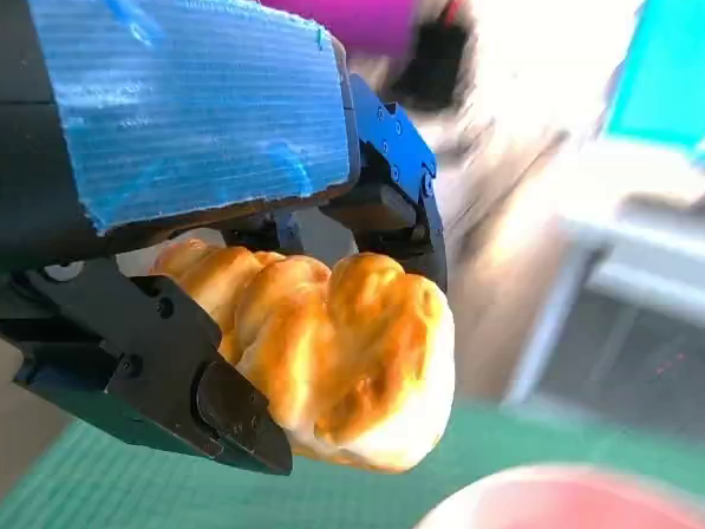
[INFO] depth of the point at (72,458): 27 cm
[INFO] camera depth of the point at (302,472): 29 cm
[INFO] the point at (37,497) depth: 25 cm
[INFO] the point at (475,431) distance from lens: 35 cm
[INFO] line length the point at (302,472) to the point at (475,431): 13 cm
